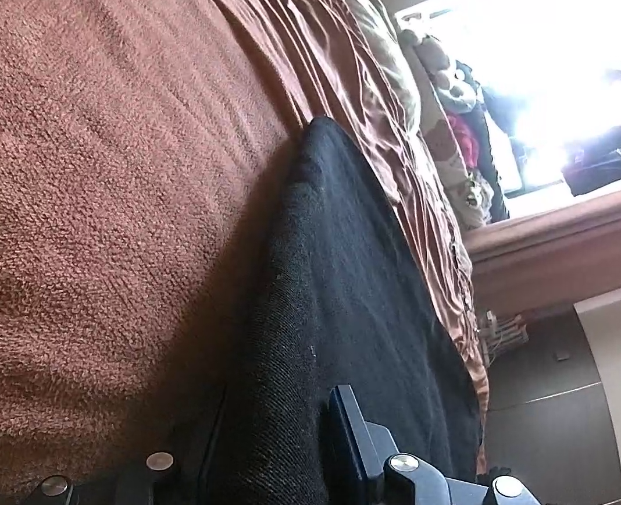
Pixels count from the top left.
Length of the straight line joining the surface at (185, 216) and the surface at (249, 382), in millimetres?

68

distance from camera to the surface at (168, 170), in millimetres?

130

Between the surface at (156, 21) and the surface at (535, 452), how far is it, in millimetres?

2038

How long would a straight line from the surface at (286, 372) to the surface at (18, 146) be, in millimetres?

104

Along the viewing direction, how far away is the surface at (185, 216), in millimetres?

130

